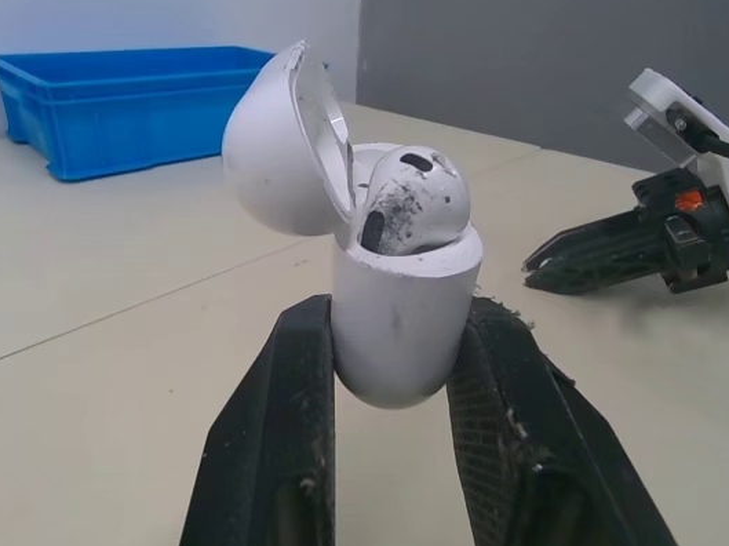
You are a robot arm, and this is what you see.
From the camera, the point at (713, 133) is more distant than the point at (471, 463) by 0.194m.
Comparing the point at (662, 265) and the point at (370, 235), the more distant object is the point at (662, 265).
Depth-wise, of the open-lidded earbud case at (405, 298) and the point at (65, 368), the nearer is the open-lidded earbud case at (405, 298).
